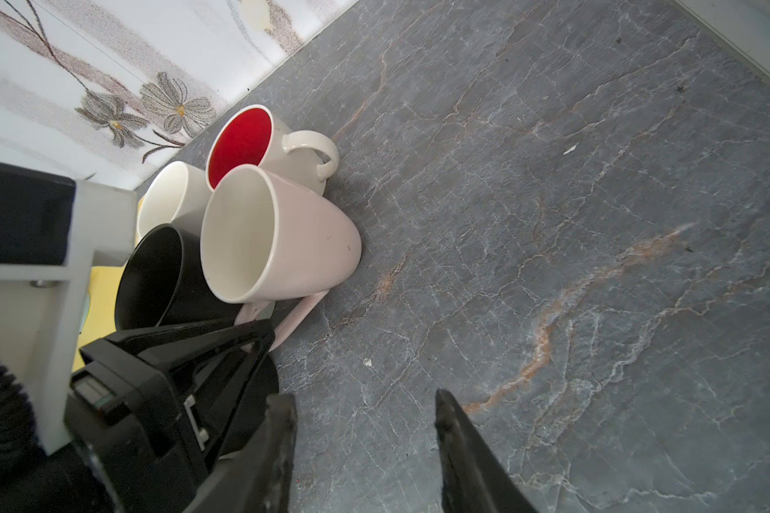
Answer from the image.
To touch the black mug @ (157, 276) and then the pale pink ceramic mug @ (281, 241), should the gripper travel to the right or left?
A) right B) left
A) right
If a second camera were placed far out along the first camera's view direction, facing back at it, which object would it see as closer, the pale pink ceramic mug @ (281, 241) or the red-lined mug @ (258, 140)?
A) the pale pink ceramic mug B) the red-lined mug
B) the red-lined mug
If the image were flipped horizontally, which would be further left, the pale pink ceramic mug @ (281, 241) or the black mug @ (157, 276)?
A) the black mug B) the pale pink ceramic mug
B) the pale pink ceramic mug
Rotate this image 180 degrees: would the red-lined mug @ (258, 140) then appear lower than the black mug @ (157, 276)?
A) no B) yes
B) yes
